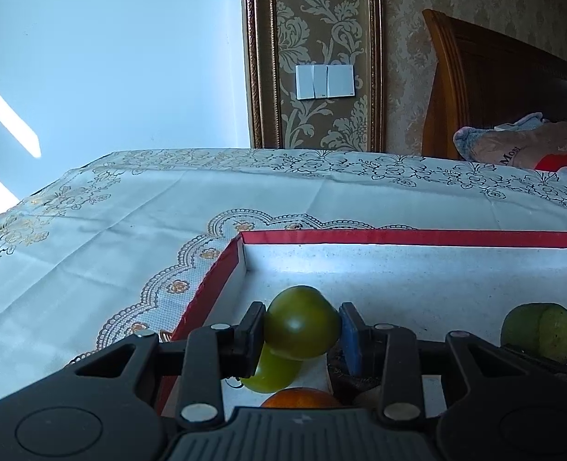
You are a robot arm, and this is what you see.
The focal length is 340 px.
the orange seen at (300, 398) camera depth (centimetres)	13
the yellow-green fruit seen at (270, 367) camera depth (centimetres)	15
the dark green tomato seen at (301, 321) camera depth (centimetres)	14
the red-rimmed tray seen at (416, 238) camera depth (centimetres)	24
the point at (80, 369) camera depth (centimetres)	7
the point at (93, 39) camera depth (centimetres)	63
